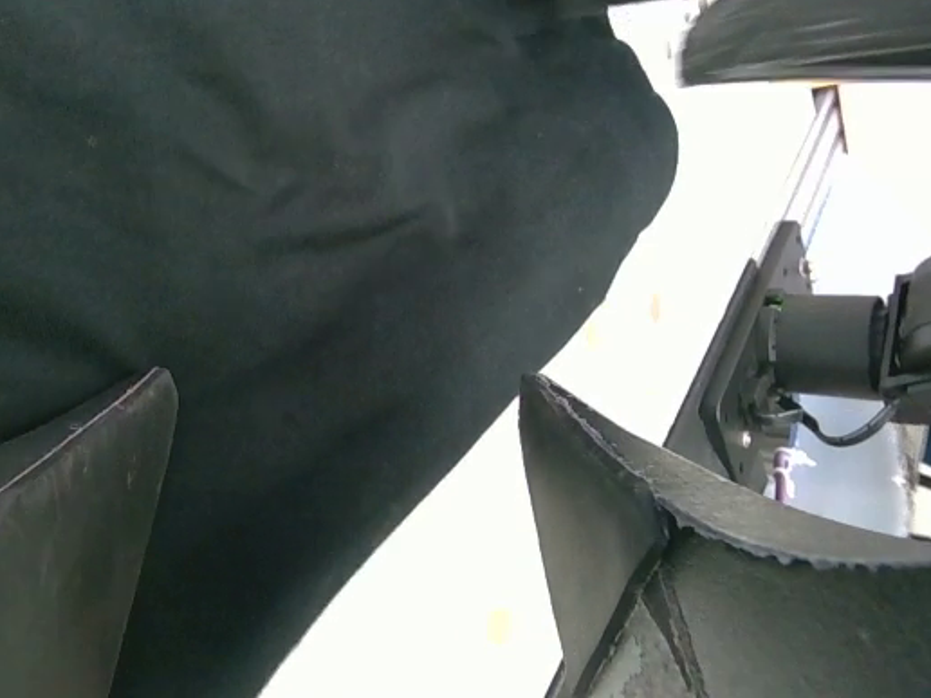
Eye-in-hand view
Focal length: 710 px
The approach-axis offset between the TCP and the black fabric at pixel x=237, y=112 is 4.8cm.
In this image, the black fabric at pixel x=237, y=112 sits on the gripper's left.
